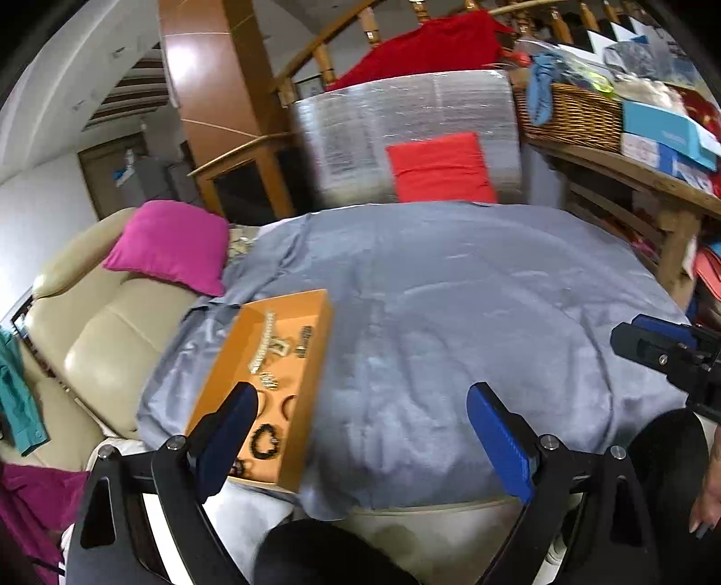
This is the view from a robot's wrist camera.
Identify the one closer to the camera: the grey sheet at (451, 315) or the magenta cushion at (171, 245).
the grey sheet
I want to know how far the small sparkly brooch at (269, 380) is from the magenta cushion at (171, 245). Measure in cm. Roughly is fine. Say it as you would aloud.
fifty-four centimetres
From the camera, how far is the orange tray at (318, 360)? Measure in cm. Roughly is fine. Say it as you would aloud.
forty-four centimetres
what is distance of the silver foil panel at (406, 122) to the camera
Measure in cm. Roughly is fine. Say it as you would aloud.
ninety-nine centimetres
